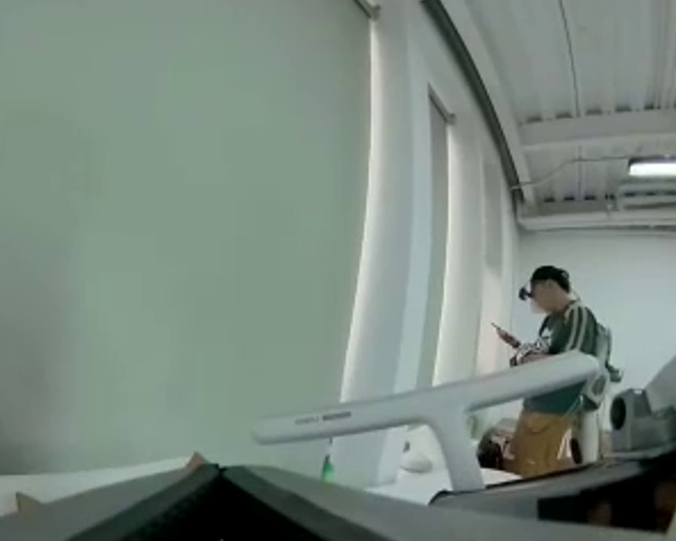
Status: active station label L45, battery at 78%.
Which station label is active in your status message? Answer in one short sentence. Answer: The active station label is L45.
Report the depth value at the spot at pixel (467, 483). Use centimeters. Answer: 18.2
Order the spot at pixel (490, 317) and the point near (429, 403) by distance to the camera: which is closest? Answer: point near (429, 403)
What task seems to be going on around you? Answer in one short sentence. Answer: No clear manipulation task is visible; a person is just standing and looking down at something held in their hand.
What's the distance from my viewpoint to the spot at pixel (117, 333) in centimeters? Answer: 54.1
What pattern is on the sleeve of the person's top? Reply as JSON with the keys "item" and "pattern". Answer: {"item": "sleeve", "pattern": "light stripes"}
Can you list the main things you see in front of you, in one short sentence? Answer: I see a person in a cap, a white T-shaped piece of equipment, tall window recesses with pale coverings, a ceiling light and some dark surfaces in the foreground.
